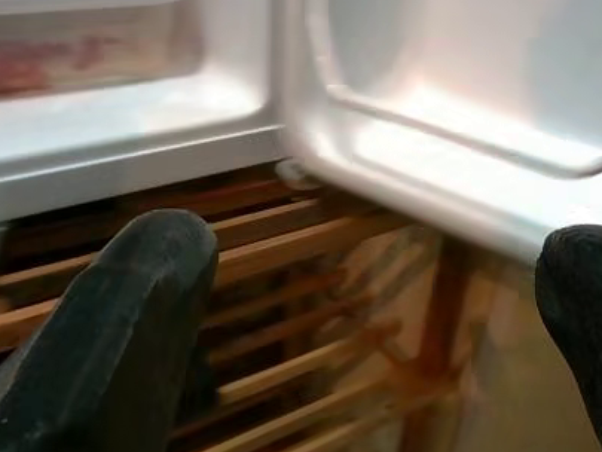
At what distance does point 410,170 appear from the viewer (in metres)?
0.24

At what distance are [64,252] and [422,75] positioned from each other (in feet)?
0.68

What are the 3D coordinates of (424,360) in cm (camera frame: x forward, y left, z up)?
(51.7, -10.6, -11.5)

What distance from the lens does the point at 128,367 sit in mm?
65

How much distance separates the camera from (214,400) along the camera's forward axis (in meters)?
0.45

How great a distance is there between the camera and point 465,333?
0.48 m

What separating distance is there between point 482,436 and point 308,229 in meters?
0.32

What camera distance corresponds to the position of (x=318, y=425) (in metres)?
0.49

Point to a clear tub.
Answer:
(18,48)

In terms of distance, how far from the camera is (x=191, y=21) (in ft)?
1.29

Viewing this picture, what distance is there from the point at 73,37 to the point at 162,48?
2.18 inches

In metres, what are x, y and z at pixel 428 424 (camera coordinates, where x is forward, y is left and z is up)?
(0.554, -0.118, -0.182)

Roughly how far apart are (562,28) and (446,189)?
8.8 centimetres

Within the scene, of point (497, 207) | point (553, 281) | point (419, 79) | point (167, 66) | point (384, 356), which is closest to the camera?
point (553, 281)

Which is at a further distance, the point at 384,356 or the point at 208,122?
the point at 384,356

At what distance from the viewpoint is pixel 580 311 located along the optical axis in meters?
0.09

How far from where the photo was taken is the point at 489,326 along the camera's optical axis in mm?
470

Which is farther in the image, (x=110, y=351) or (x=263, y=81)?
(x=263, y=81)
